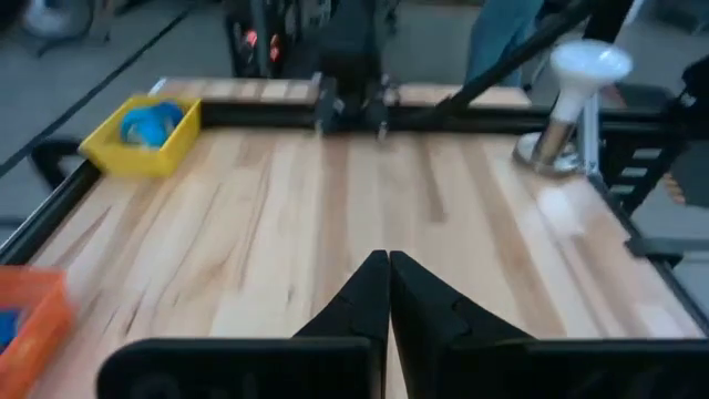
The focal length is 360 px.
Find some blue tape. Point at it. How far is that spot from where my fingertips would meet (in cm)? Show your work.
Where the fingertips would meet: pixel (390, 265), depth ≈ 11.0 cm
Blue tape: pixel (150, 120), depth ≈ 51.3 cm
Forward = object depth - fingertip depth = 51.3 - 11.0 = 40.3 cm
Right of the fingertips ≈ -30.8 cm
Down from the fingertips ≈ -13.8 cm
Total distance = sqrt(forward^2 + right^2 + down^2) = sqrt(40.3^2 + (-30.8)^2 + (-13.8)^2) = 52.6 cm
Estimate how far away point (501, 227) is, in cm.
46.2
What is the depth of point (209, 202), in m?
0.48
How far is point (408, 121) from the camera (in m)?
0.61
